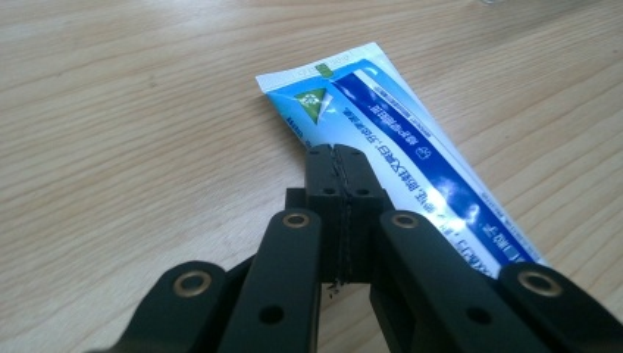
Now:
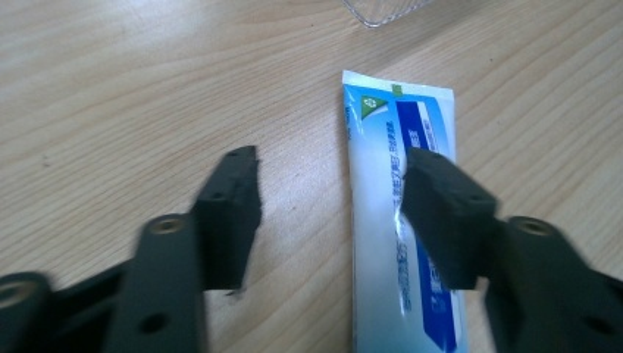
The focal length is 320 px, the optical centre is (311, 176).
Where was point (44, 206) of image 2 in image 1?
[145, 126]
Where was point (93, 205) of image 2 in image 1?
[195, 132]
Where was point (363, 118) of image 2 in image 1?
moved
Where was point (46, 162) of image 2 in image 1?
[150, 83]
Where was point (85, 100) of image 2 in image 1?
[194, 30]
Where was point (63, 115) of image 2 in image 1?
[171, 40]
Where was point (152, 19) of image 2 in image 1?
out of view
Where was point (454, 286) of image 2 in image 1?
on the gripper
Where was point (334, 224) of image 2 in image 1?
hidden
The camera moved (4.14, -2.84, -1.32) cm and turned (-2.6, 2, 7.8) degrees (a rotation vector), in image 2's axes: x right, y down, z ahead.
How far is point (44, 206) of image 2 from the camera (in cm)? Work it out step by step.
Same point in image 1: (145, 126)
Lens distortion: small
Without the rotation = (145, 126) rotated by (2.6, -2, -7.8) degrees = (123, 134)
Shift in x = 123 - 44 = 79 px
Pixels from centre = 123 - 311 = -188 px
Depth = (focal length * move right - pixels from centre * move ahead) / shift = (320 * 4.14 - (-188) * (-1.32)) / 79 = (1324.8 - 248.16) / 79 = 1076.64 / 79 = 13.6 cm
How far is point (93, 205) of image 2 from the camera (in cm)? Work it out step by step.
Same point in image 1: (195, 132)
Lens distortion: small
Without the rotation = (195, 132) rotated by (2.6, -2, -7.8) degrees = (175, 134)
Shift in x = 175 - 93 = 82 px
Pixels from centre = 175 - 311 = -136 px
Depth = (focal length * move right - pixels from centre * move ahead) / shift = (320 * 4.14 - (-136) * (-1.32)) / 82 = (1324.8 - 179.52) / 82 = 1145.28 / 82 = 14.0 cm
